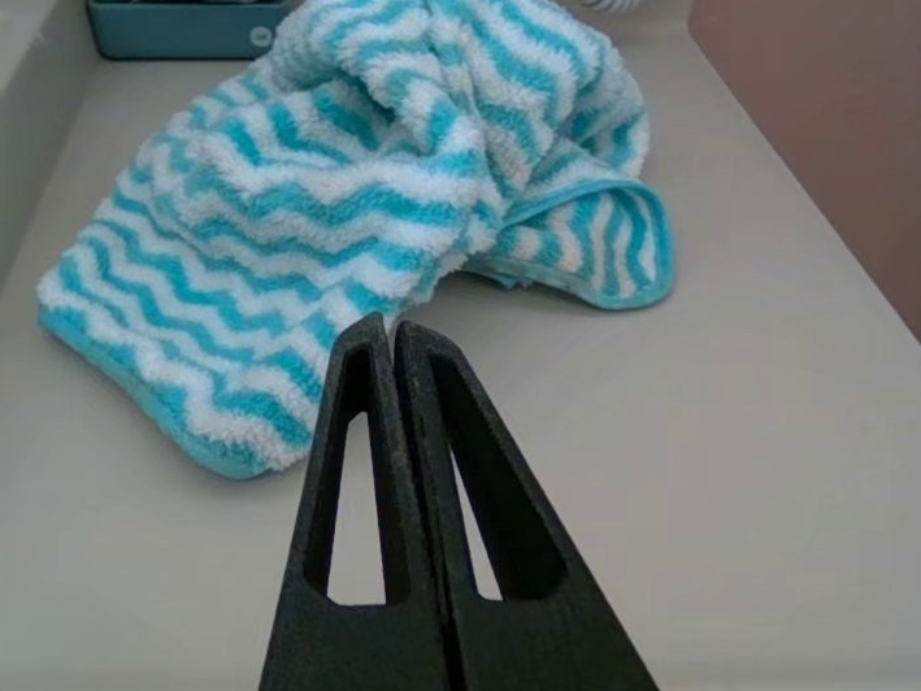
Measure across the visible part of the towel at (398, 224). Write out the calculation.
True size ≈ 20.8 cm
Edges: (181, 447), (591, 29)
Size in the image = √((591 - 181)² + (447 - 29)²) = 586 px
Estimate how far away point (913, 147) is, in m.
0.549
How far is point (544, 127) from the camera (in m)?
0.301
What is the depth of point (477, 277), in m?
0.354
